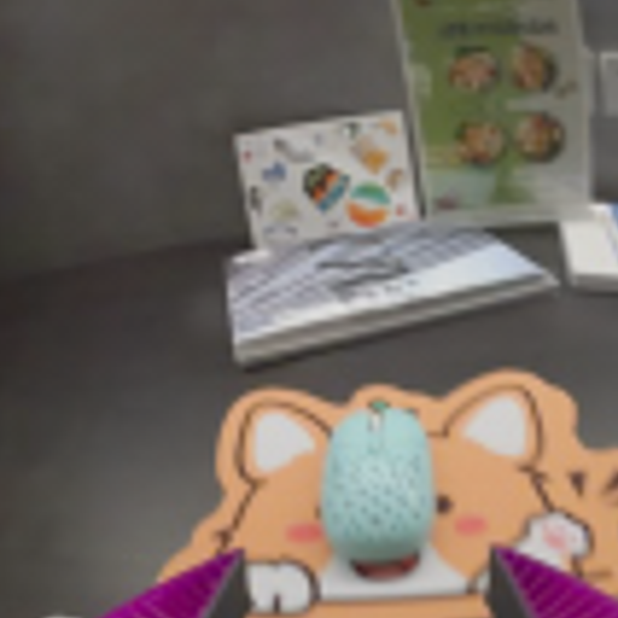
Depth order question: does the surface at (148, 125) come after the surface at (55, 562) going away from the camera?
1. Yes
2. No
Answer: 1
What's nearer the camera in this picture, the surface at (14, 457) or the surface at (300, 288)?
1. the surface at (14, 457)
2. the surface at (300, 288)
Answer: 1
Depth reading at the surface at (160, 428)?
1. 73.7cm
2. 8.8cm
3. 36.3cm
4. 17.9cm
Answer: 3
What is the distance between the camera and the surface at (37, 177)?
1. 123.6cm
2. 69.7cm
3. 219.4cm
4. 39.3cm
Answer: 2
depth of the surface at (171, 171)
1. 44.2cm
2. 67.6cm
Answer: 2
Straight-line distance, the surface at (148, 125) to the surface at (37, 177)?
1. 42.6cm
2. 10.6cm
3. 5.3cm
4. 21.2cm
Answer: 4
